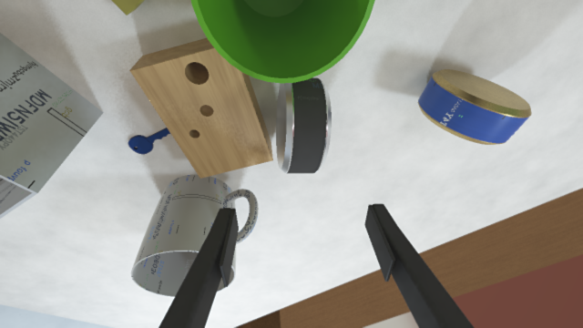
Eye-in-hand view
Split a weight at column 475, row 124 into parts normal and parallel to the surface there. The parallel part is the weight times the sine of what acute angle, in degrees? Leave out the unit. 31
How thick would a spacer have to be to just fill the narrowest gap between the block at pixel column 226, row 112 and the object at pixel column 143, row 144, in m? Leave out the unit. 0.010
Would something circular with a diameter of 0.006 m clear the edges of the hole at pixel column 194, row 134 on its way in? yes
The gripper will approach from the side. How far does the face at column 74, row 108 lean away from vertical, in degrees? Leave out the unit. 0
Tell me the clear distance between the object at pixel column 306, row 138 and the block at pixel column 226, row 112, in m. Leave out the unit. 0.006
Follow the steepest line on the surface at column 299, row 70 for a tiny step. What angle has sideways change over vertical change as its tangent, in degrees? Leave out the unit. 9
